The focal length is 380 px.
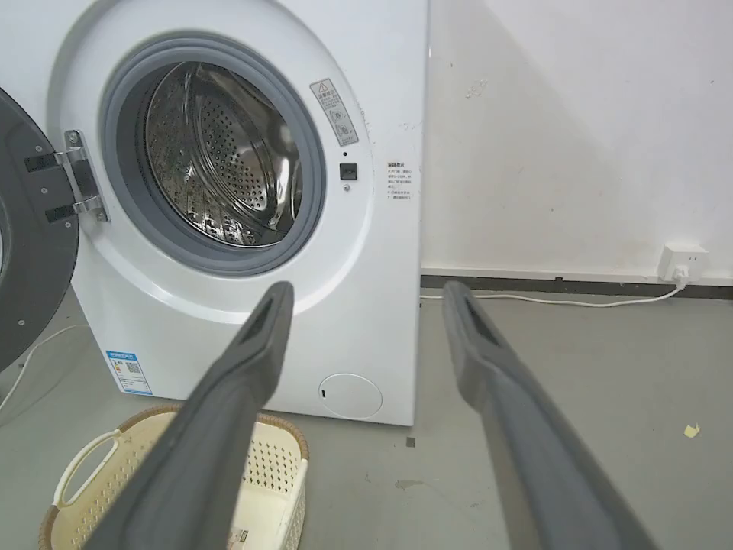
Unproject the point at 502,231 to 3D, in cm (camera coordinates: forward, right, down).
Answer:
(103.1, 37.0, -12.0)

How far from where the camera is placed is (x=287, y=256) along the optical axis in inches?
22.31

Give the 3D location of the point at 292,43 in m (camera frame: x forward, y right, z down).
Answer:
(0.426, -0.086, -0.268)

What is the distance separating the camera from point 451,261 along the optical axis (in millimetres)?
1098

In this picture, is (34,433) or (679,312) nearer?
(34,433)

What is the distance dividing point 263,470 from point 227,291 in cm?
29.0

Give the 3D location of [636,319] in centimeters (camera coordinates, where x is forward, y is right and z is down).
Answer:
(96.2, 69.1, 11.4)

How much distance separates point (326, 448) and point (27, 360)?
2.710ft

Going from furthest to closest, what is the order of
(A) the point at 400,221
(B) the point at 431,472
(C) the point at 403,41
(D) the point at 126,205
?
(B) the point at 431,472 → (D) the point at 126,205 → (A) the point at 400,221 → (C) the point at 403,41

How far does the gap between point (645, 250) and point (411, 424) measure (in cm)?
80.1

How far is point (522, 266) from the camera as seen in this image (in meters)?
1.070

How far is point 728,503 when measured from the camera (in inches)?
21.85

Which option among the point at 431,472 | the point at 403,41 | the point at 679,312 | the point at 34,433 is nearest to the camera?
the point at 403,41

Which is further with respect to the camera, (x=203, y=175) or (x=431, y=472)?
(x=203, y=175)

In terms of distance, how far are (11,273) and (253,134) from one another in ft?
1.697

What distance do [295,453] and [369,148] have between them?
43.4cm

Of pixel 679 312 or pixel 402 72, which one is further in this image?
pixel 679 312

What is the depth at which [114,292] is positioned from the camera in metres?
0.634

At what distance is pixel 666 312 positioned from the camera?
38.69 inches

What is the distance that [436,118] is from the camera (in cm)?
92.2

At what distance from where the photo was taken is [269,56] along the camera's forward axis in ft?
1.434

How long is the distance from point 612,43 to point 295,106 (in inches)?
29.80

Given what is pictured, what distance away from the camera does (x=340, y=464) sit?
65.1 centimetres
